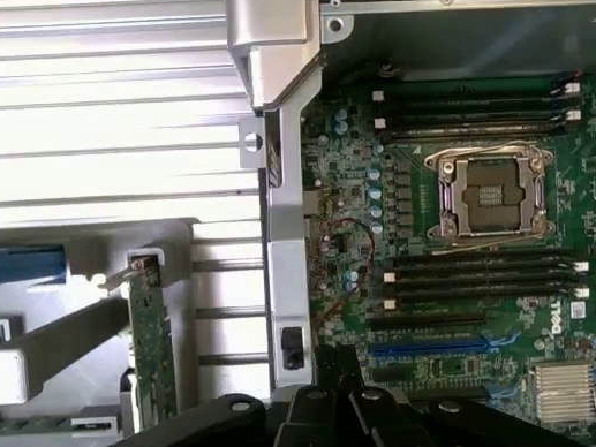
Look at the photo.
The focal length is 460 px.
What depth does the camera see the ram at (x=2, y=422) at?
It's about 366 millimeters away.
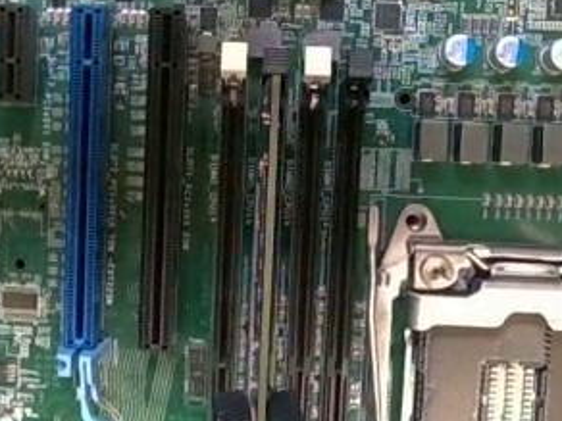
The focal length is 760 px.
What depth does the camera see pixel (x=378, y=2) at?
It's about 203 millimeters away.
